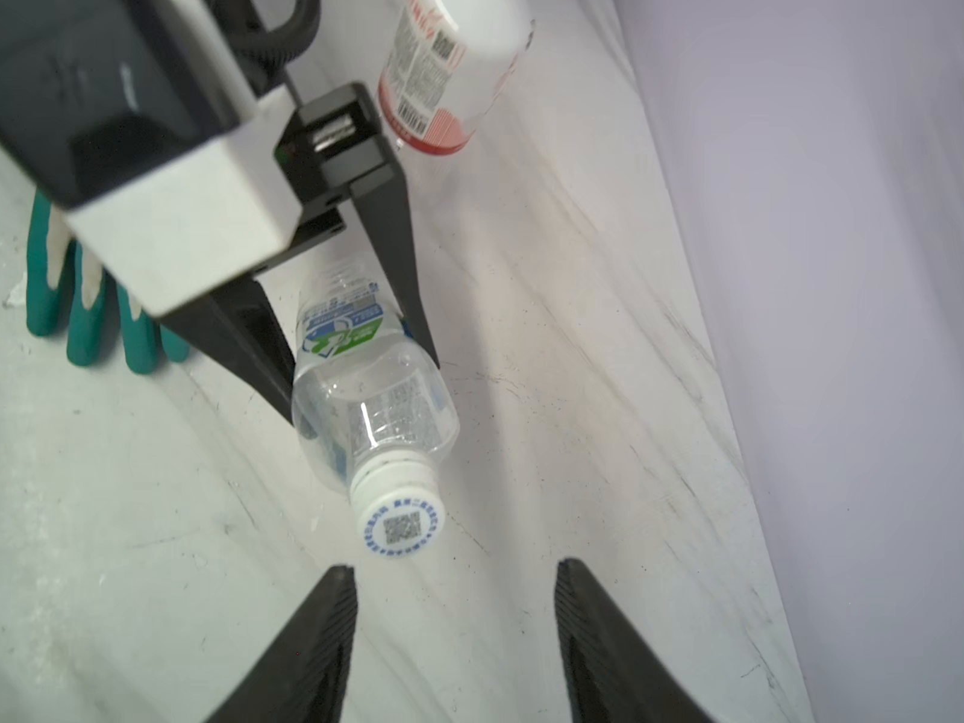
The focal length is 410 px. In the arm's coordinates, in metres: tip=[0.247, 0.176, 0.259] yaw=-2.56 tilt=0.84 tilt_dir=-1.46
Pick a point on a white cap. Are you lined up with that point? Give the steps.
White cap: pixel (401, 522)
Going straight down, the gripper lands at: (401, 554)
Offset right in the image ≈ -0.003 m
Offset up in the image ≈ 0.009 m
Image right, in the arm's axes = (cos(yaw), sin(yaw)) = (cos(-2.56), sin(-2.56)) = (-0.836, -0.549)
Image up, in the arm's axes = (-sin(yaw), cos(yaw)) = (0.549, -0.836)
Move = offset right × image right + offset up × image up = -0.003 × (-0.836, -0.549) + 0.009 × (0.549, -0.836) = (0.007, -0.006) m
Target = tip + move = (0.247, 0.176) + (0.007, -0.006) = (0.254, 0.170) m
Distance to move = √(0.007² + (-0.006)²) = 0.009 m
Lined up (within 0.02 m)? 0.009 < 0.02, so yes
